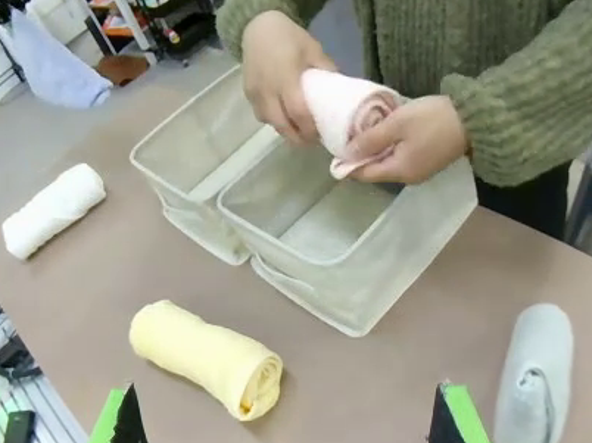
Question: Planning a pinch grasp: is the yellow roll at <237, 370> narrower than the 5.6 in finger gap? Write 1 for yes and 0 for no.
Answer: 1

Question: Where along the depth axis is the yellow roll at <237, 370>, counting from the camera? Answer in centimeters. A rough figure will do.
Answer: It's about 58 cm away.

